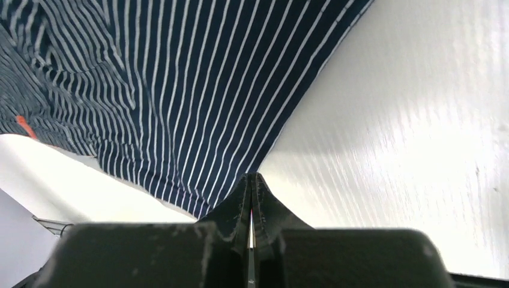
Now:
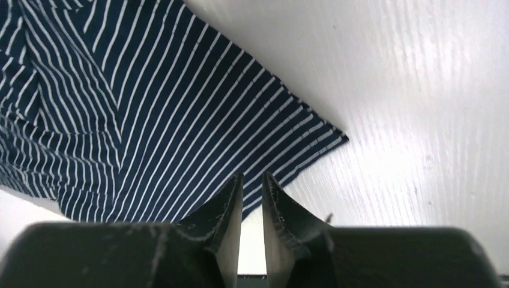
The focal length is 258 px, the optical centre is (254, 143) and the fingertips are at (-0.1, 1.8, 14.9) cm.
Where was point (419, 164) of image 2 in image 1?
[486, 136]
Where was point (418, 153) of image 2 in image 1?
[487, 124]
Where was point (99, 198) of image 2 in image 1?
[128, 149]
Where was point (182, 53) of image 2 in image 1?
out of view
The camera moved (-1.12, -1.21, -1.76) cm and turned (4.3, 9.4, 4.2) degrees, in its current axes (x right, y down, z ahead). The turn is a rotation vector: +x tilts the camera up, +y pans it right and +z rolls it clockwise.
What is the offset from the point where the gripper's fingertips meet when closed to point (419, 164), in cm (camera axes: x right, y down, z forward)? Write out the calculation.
In image 1: (486, 136)
Lens distortion: small
Without the rotation = (486, 136) rotated by (-4.3, -9.4, -4.2) degrees = (418, 142)
Disparity in y = 142 - 164 = -22 px
Pixels from centre = 142 - 143 = -1 px
Depth = (focal length * move down - pixels from centre * move ahead) / disparity = (258 * (-1.21) - (-1) * (-1.76)) / (-22) = (-312.18 - 1.76) / (-22) = -313.94 / (-22) = 14.3 cm
Right of the camera = (x - centre x) * depth / focal length = (419 - 254) * 14.3 / 258 = 9.1 cm
Down from the camera = (y - centre y) * depth / focal length = (164 - 143) * 14.3 / 258 = 1.2 cm
From the fingertips = (right, down, depth) - fingertips = (9.1, 1.2, 14.3) - (-0.1, 1.8, 14.9) = (9.2, -0.6, -0.6) cm
If I closed now, would that point be between the fingertips? no
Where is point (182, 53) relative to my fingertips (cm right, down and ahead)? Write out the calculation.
In image 1: out of view, so can't triangulate
Depth ~ 13.5 cm
Right of the camera = (x - centre x) * depth / focal length = (182 - 254) * 13.5 / 258 = -3.8 cm
Down from the camera = (y - centre y) * depth / focal length = (53 - 143) * 13.5 / 258 = -4.7 cm
From the fingertips = (right, down, depth) - fingertips = (-3.8, -4.7, 13.5) - (-0.1, 1.8, 14.9) = (-3.7, -6.5, -1.4) cm
If I closed now, would that point be between the fingertips? no
